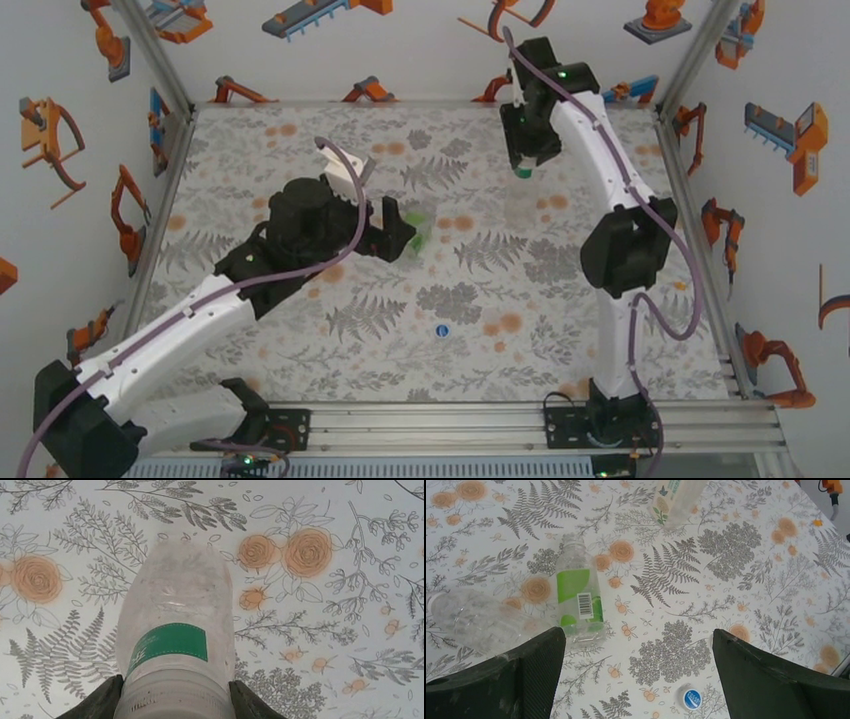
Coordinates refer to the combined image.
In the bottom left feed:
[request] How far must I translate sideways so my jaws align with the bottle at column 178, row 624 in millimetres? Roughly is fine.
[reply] right 1
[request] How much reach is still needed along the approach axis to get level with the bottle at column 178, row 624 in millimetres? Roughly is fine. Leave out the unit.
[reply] 20
